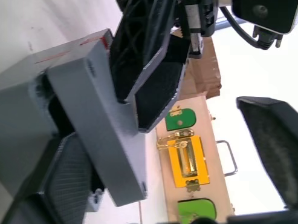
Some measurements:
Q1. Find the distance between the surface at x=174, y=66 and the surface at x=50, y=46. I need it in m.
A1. 0.090

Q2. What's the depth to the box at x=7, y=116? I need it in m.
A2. 0.086

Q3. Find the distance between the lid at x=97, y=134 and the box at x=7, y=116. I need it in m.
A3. 0.035

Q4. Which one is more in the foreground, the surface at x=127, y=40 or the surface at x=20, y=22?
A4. surface at x=127, y=40

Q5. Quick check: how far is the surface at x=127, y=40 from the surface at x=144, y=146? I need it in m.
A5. 0.055

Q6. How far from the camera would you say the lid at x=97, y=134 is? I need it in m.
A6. 0.090

